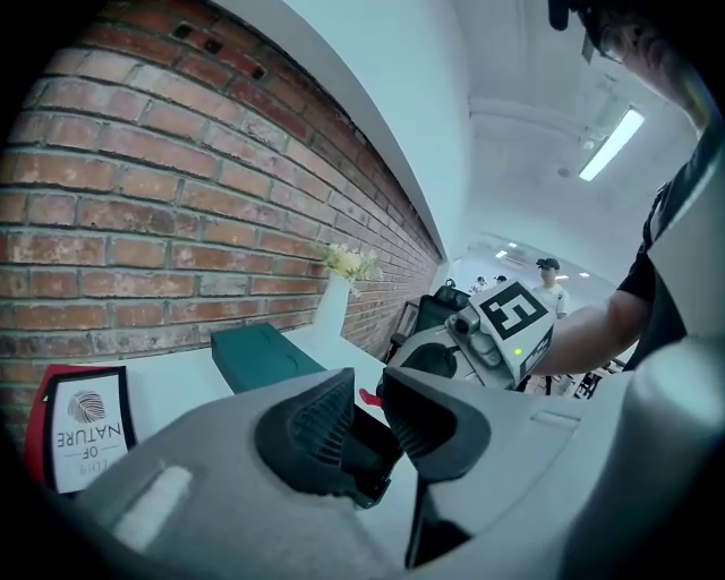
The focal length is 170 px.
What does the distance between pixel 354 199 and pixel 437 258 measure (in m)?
2.250

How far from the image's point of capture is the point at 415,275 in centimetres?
168.4

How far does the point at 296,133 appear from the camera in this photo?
12.39 inches

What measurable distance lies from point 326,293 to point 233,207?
0.321m

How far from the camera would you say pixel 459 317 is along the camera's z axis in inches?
6.79

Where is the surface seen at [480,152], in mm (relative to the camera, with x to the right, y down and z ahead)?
(1672, -1935, 1795)

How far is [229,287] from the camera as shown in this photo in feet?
1.099

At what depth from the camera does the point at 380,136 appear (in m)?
0.422

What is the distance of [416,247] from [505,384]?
136.4 cm

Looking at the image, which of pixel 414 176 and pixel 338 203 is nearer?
pixel 338 203

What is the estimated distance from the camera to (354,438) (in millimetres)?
254

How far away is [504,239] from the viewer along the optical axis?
2241 millimetres

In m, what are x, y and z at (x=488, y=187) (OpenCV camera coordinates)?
(2.073, -1.659, 2.250)

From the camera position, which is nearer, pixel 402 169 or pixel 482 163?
pixel 402 169

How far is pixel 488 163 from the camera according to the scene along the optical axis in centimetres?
194.4

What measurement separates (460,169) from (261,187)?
1713 millimetres

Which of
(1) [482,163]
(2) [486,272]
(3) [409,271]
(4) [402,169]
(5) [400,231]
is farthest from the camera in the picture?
(2) [486,272]
